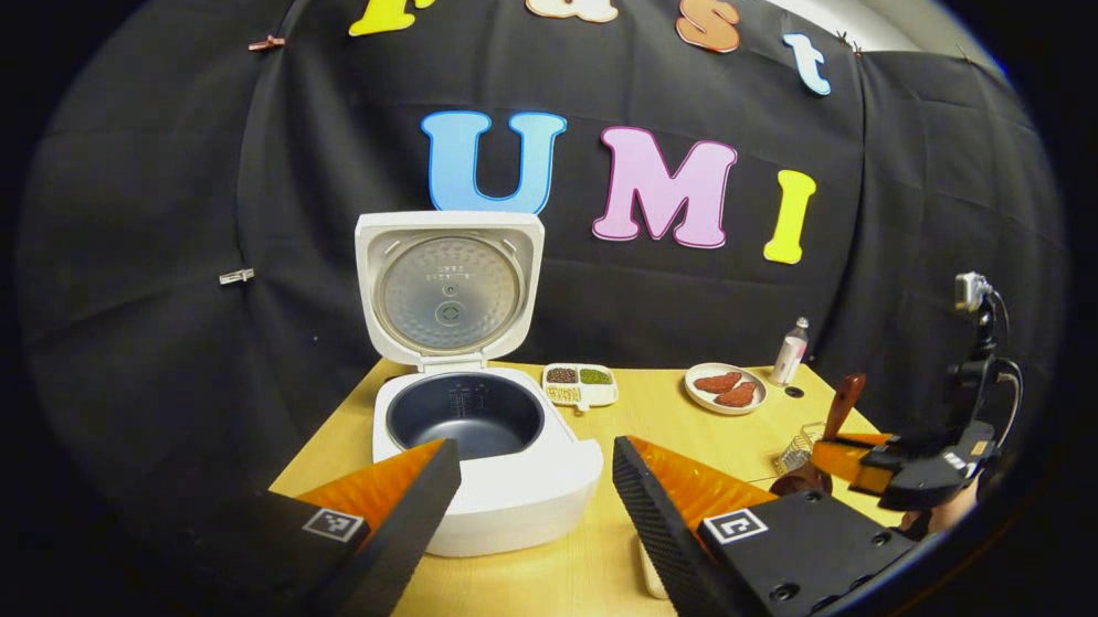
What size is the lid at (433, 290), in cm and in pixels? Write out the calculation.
Physical span: about 23.5 cm
Opposite edges: (360, 290), (535, 290)
Span in the image = 535 - 360 = 175 px
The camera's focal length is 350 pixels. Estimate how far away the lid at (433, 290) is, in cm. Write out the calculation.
Depth = focal length * physical span / span in the image = 350 * 23.5 / 175 = 47.0 cm
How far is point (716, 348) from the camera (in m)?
0.86
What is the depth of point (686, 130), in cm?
71.8
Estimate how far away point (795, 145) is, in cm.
68.2
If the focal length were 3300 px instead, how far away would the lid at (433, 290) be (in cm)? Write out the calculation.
Depth = focal length * physical span / span in the image = 3300 * 23.5 / 175 = 443.1 cm
